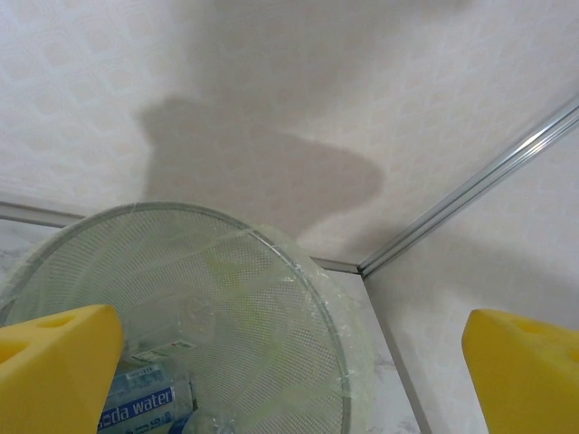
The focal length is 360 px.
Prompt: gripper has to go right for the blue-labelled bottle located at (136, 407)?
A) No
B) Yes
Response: A)

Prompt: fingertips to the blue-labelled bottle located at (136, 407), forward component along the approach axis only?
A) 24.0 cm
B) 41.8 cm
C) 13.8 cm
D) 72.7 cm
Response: C)

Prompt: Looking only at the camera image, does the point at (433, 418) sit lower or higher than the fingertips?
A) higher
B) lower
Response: B)

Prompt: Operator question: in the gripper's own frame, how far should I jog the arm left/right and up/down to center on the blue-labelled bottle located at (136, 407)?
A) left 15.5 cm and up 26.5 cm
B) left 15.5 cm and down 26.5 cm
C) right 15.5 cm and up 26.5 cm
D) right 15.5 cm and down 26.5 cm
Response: B)

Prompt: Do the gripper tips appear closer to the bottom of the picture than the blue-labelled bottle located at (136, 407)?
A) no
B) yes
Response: A)

